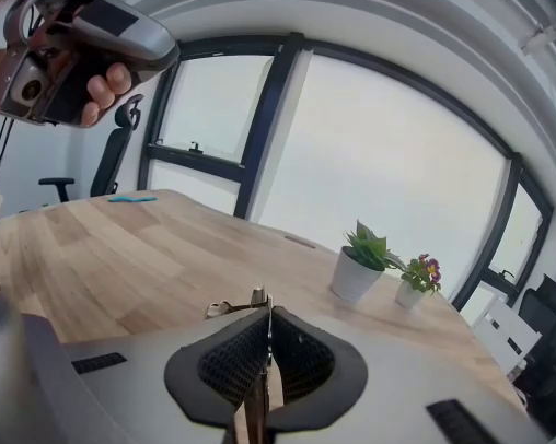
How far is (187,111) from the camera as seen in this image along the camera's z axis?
0.945m

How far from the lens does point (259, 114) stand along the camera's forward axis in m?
0.786

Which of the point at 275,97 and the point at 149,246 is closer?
the point at 149,246

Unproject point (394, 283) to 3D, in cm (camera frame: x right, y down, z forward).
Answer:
(41.5, 21.5, 49.9)

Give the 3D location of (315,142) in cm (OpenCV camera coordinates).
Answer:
(21.1, -44.0, 86.3)

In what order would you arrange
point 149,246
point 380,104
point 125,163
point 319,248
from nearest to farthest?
point 149,246 → point 319,248 → point 380,104 → point 125,163

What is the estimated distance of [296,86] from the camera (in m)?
0.790

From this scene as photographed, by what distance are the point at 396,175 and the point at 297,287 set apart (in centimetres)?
87.5

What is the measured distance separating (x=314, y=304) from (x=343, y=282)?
0.086 m

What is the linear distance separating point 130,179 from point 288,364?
146.2cm

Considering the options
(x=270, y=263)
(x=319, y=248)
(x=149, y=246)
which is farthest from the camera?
(x=319, y=248)

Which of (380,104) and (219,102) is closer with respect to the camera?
(380,104)

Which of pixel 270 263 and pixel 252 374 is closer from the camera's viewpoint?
pixel 252 374

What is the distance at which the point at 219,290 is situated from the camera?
0.857 feet

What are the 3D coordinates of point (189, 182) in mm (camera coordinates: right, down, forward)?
(-593, -275, 1017)

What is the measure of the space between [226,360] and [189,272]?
0.255 metres

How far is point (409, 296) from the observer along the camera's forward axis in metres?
0.355

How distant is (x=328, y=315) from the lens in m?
0.284

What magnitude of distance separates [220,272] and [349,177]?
0.834m

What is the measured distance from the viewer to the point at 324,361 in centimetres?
6.0

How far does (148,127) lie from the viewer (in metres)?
0.931

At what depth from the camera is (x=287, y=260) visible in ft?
1.454

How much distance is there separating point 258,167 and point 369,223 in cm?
69.9
